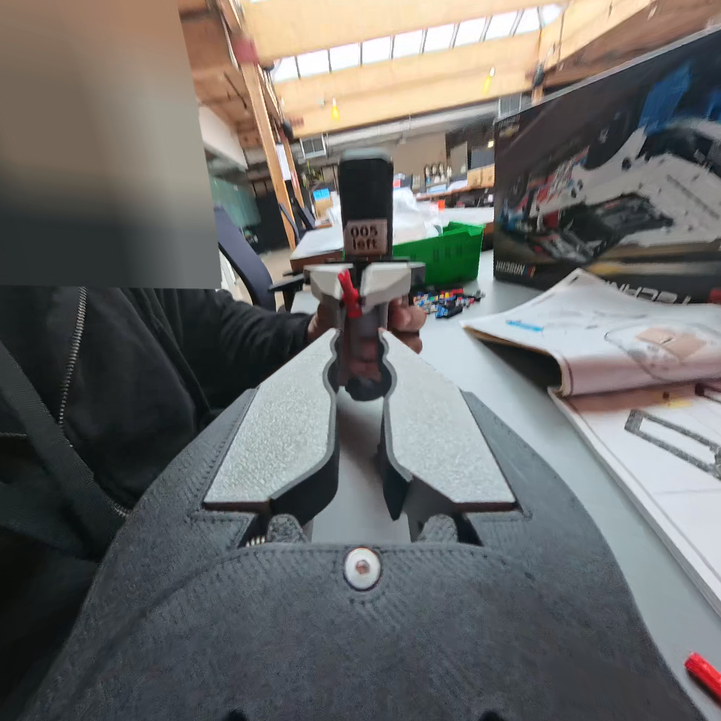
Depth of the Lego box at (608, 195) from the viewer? It's about 14.7 in away.
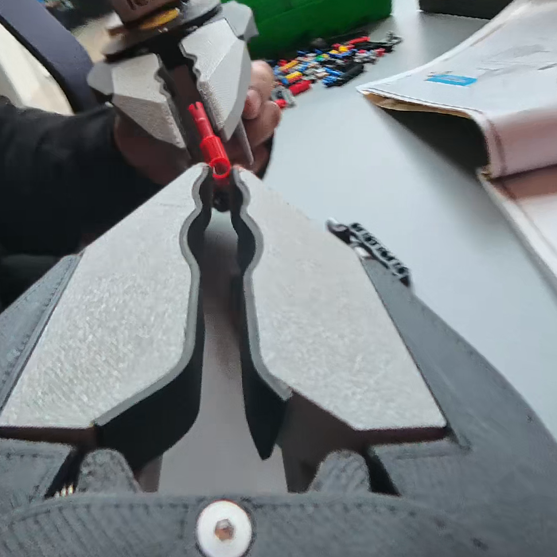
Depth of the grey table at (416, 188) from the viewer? It's about 12.1 in away.
